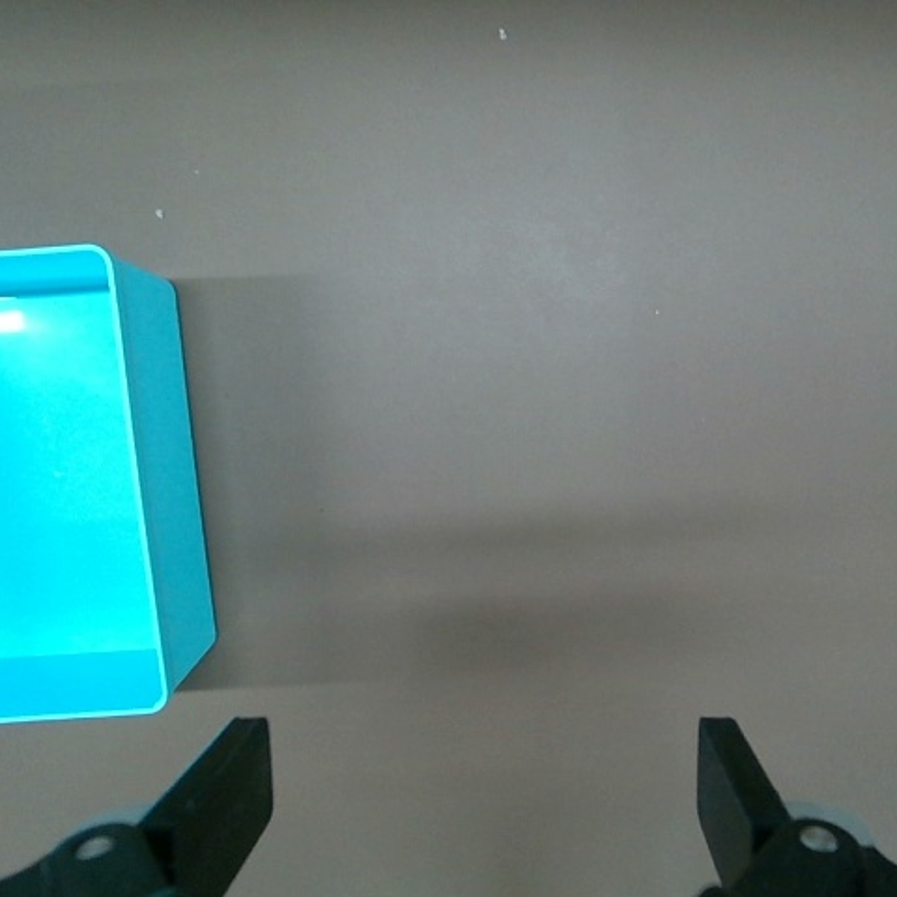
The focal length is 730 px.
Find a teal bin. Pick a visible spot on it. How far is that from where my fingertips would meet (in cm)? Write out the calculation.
Where the fingertips would meet: at (487, 730), depth ≈ 16.4 cm
Teal bin: at (68, 555), depth ≈ 59.0 cm
Ahead = object depth − fingertip depth = 59.0 − 16.4 = 42.6 cm
Right of the fingertips ≈ -37.1 cm
Down from the fingertips ≈ 1.9 cm
Total distance = √(ahead² + right² + down²) = √(42.6² + (-37.1)² + 1.9²) = 56.5 cm
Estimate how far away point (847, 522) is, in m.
0.583
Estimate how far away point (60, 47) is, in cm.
53.9
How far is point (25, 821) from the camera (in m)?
0.623
